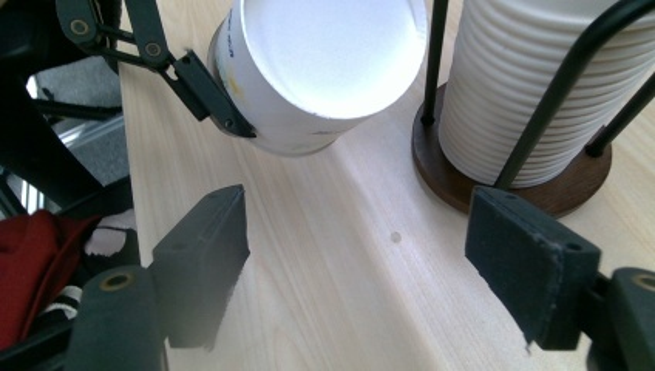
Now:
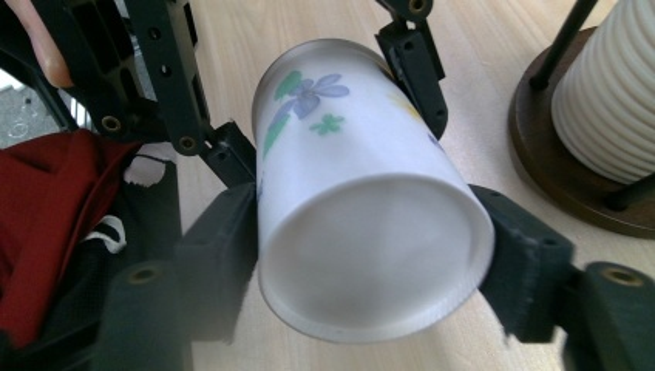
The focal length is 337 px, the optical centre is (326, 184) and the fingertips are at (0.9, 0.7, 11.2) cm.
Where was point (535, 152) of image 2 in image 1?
[432, 172]
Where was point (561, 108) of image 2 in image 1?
[444, 136]
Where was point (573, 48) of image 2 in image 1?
[440, 91]
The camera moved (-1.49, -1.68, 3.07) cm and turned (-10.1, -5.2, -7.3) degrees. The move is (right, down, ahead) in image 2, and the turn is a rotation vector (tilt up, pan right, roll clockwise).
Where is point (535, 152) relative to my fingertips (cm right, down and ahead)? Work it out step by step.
Same point in image 1: (432, 172)
Lens distortion: small
Corrected for the turn = (432, 172) rotated by (10.1, 5.2, 7.3) degrees = (474, 127)
Disparity in x = 474 − 535 = -61 px
Pixels from centre = 474 − 326 = 148 px
Depth = (focal length × move right − pixels from centre × move ahead) ÷ disparity = (337 × (-1.49) − 148 × 3.07) ÷ (-61) = (-502.13 − 454.36) ÷ (-61) = -956.49 ÷ (-61) = 15.7 cm
Right of the camera = (x − centre x) × depth ÷ focal length = (535 − 326) × 15.7 ÷ 337 = 9.7 cm
Down from the camera = (y − centre y) × depth ÷ focal length = (152 − 184) × 15.7 ÷ 337 = -1.5 cm
From the fingertips = (right, down, depth) − fingertips = (9.7, -1.5, 15.7) − (0.9, 0.7, 11.2) = (8.8, -2.2, 4.5) cm
Between the fingers? no
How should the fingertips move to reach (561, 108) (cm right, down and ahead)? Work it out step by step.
Same point in image 1: (444, 136)
Lens distortion: small
Corrected for the turn = (444, 136) rotated by (10.1, 5.2, 7.3) degrees = (495, 89)
Disparity in x = 495 − 561 = -66 px
Pixels from centre = 495 − 326 = 169 px
Depth = (focal length × move right − pixels from centre × move ahead) ÷ disparity = (337 × (-1.49) − 169 × 3.07) ÷ (-66) = (-502.13 − 518.83) ÷ (-66) = -1020.96 ÷ (-66) = 15.5 cm
Right of the camera = (x − centre x) × depth ÷ focal length = (561 − 326) × 15.5 ÷ 337 = 10.8 cm
Down from the camera = (y − centre y) × depth ÷ focal length = (108 − 184) × 15.5 ÷ 337 = -3.5 cm
From the fingertips = (right, down, depth) − fingertips = (10.8, -3.5, 15.5) − (0.9, 0.7, 11.2) = (9.9, -4.2, 4.3) cm
Between the fingers? no
